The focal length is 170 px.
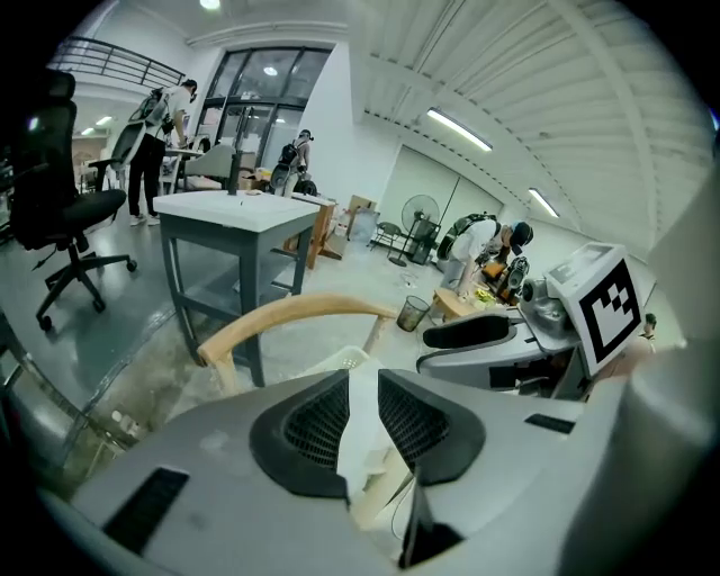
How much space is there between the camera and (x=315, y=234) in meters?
1.764

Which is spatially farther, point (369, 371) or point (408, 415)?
point (369, 371)

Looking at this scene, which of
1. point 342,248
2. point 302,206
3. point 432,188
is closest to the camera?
point 302,206

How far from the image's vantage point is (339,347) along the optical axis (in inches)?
44.45

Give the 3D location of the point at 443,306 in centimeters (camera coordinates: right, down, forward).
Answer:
(60.1, 14.0, 122.3)

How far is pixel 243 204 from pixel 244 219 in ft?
0.711

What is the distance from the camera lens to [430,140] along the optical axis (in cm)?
318.9

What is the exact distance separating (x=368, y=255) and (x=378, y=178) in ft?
6.627

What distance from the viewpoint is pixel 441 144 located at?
320.9 centimetres

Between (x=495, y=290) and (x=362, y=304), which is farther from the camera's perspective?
(x=495, y=290)

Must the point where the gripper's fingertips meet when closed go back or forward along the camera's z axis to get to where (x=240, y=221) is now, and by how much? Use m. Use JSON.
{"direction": "forward", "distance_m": 0.222}

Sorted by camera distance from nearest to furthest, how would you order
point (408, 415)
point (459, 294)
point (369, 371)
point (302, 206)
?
point (408, 415)
point (369, 371)
point (302, 206)
point (459, 294)

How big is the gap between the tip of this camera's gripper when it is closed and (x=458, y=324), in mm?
108

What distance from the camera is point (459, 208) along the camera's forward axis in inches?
160.12

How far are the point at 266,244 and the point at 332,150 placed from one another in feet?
13.441

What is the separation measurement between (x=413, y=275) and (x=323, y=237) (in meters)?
1.802

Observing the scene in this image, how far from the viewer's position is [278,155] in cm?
334.8

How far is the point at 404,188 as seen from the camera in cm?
376.9

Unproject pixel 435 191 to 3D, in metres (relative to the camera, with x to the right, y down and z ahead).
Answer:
(1.822, -2.469, 3.835)

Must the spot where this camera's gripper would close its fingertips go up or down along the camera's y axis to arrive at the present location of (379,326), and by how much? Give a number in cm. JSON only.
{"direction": "down", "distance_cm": 4.4}

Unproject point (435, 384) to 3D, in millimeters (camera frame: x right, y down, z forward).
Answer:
(38, 51, 80)

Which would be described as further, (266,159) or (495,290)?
(495,290)

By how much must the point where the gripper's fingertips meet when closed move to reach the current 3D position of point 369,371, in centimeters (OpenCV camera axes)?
(0.3, 13.6, 25.3)

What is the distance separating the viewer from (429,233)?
3.661m

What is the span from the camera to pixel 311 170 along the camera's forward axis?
3.346m

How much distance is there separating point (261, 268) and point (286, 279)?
632 mm

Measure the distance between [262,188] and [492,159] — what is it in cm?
522.9
